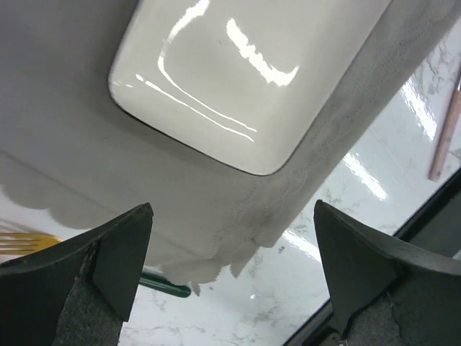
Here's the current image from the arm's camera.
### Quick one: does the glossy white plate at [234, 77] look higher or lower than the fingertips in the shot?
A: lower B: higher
B

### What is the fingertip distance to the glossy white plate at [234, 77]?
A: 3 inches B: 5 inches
B

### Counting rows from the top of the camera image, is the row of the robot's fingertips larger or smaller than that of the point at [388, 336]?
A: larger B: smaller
B

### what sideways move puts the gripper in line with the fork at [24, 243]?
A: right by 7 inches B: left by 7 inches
B

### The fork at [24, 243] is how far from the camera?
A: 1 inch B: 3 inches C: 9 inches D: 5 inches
C

